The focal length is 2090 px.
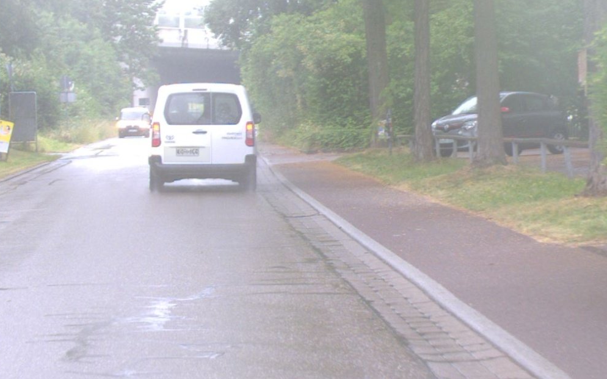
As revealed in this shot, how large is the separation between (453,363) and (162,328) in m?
2.33

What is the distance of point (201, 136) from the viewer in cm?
3391

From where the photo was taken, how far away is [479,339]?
1301 cm

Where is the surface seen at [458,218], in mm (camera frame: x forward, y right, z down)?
(24736, 1836, 335)

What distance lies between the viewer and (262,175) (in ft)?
112

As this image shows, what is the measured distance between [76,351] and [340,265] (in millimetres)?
6461

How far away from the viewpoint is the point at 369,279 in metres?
17.5

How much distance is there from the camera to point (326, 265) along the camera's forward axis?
61.7 feet

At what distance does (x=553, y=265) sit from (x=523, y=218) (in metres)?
5.10

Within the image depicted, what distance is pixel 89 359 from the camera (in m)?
12.4

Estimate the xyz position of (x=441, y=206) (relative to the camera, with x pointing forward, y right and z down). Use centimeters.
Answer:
(2715, 179, 22)

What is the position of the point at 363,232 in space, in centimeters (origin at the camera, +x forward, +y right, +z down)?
(2349, 67, 48)

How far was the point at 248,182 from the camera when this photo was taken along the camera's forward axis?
1353 inches

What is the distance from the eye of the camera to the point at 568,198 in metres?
24.7

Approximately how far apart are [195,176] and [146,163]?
1.15m

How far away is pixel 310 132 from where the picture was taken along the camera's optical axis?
67.2 metres

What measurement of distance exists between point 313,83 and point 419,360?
57.5 metres
